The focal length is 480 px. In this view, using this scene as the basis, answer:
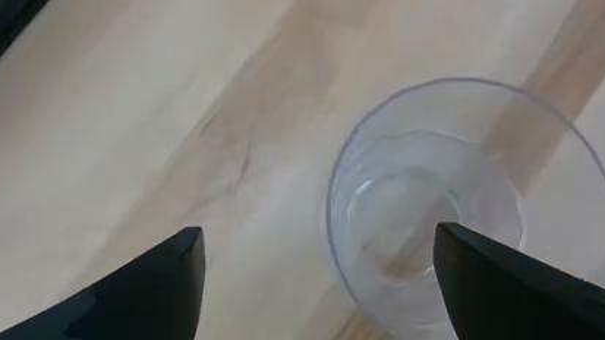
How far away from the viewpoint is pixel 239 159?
206mm

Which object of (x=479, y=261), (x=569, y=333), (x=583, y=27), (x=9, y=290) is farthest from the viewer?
(x=583, y=27)

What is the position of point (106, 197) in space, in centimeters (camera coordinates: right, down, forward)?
(-8.6, 1.2, 20.2)

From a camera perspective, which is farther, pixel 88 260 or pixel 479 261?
pixel 88 260

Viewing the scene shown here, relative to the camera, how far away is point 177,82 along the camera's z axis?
0.693ft

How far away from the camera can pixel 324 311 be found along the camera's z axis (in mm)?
197

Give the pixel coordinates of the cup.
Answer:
(473, 217)

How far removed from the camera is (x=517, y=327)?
0.079m

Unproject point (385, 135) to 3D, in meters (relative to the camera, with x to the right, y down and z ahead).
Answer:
(0.036, -0.015, 0.209)

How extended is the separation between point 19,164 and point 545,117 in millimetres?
233

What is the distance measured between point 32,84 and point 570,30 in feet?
0.806

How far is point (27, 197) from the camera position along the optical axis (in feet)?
0.660

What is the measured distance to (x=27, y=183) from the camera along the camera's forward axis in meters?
0.202

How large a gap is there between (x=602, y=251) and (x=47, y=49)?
0.849 feet

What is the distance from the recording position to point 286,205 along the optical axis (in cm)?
20.4

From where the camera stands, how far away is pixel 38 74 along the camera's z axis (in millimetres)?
210

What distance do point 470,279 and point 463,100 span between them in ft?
0.448

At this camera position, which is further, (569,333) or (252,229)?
(252,229)
